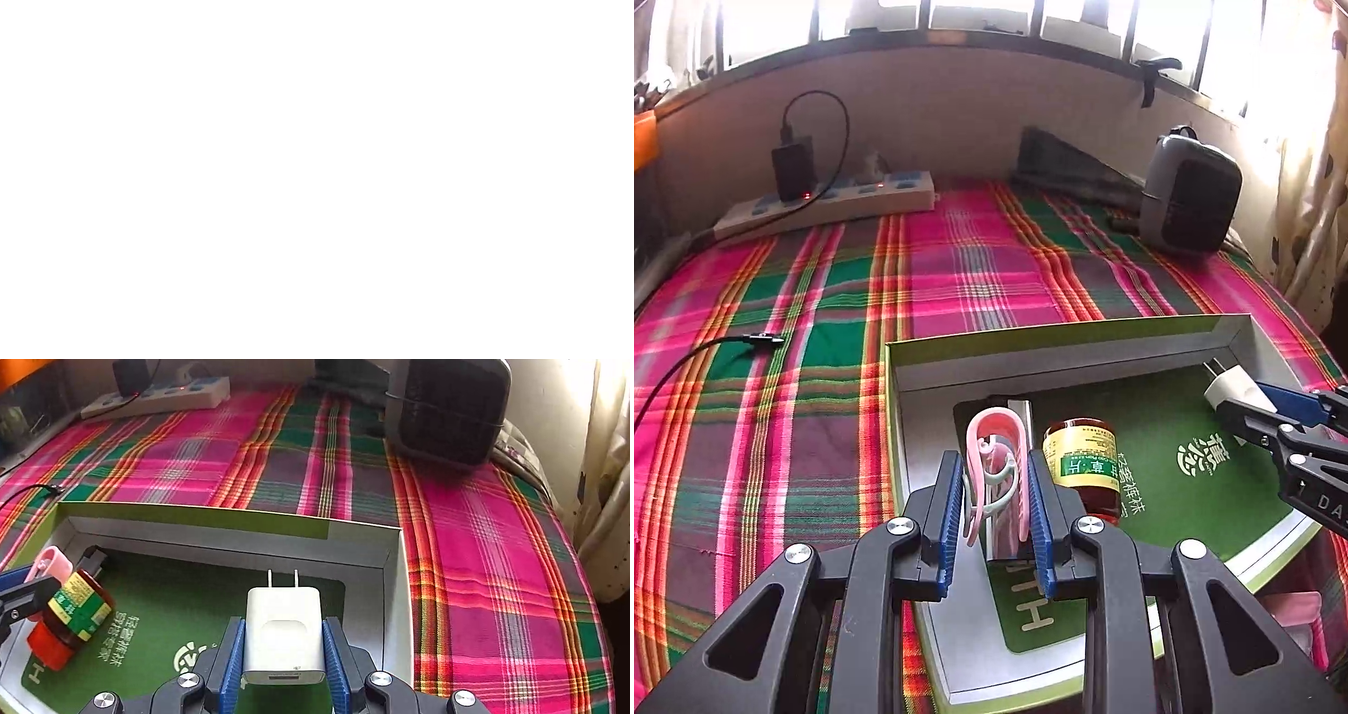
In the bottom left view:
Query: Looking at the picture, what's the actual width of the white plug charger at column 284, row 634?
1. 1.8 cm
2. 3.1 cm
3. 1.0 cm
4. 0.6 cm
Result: 2
